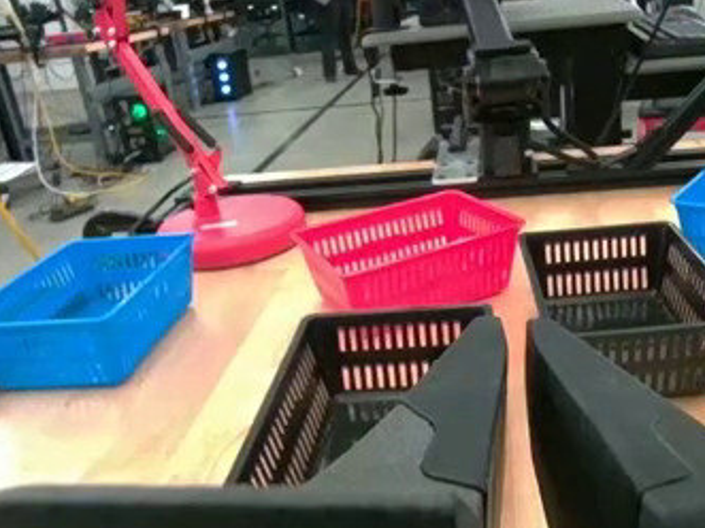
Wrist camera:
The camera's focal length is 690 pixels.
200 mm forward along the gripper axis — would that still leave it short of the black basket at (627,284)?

Yes.

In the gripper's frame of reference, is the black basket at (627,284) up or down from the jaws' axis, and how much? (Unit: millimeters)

Shift 150 mm down.

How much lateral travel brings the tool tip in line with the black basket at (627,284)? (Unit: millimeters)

Roughly 119 mm right.

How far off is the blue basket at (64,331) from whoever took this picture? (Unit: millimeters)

Somewhere near 436 mm.

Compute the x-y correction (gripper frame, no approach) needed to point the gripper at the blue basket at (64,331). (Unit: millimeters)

It's 253 mm left and 152 mm down.

